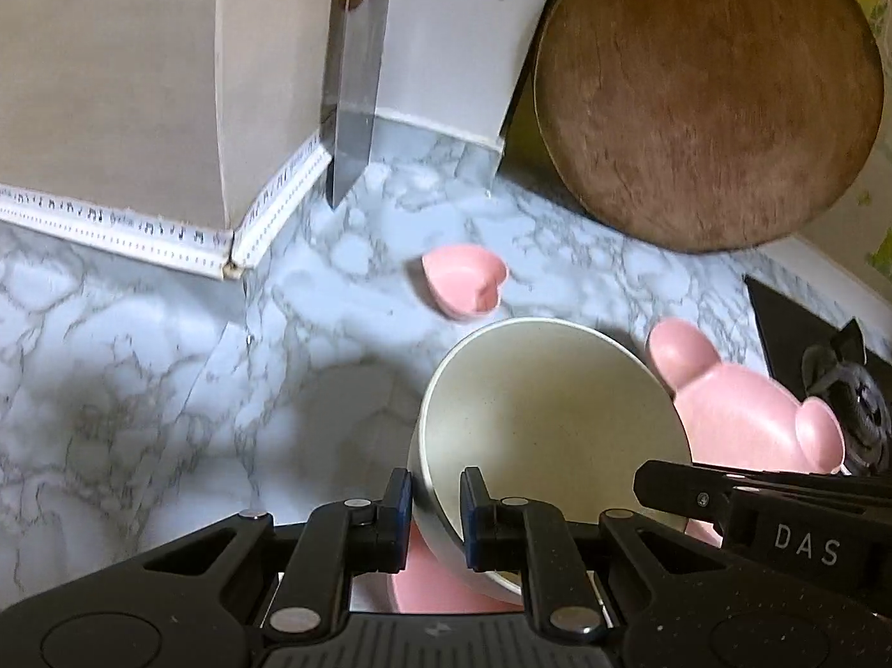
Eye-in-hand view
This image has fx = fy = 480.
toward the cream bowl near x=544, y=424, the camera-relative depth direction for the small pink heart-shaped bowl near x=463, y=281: closer
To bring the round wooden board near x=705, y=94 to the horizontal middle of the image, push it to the left.
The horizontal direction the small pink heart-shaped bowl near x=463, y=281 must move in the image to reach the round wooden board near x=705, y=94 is right.
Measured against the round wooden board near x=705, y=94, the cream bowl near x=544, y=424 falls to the left in the image.
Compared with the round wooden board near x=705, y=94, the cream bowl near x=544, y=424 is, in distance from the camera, closer.
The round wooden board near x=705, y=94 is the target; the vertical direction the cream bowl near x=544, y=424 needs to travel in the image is up.
